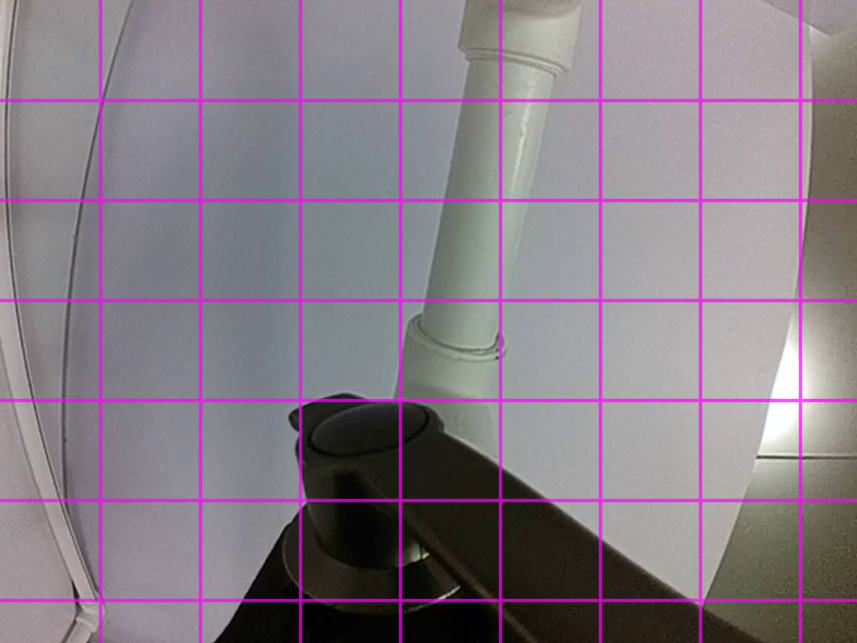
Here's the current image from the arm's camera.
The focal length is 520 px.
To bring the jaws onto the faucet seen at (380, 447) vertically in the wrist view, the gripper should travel 4 cm up.
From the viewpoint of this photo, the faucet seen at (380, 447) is 7 cm away.
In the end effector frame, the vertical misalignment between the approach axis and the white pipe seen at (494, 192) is 5 cm up.
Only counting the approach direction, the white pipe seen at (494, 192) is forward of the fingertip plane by 8 cm.
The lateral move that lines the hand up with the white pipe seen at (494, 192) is 3 cm right.
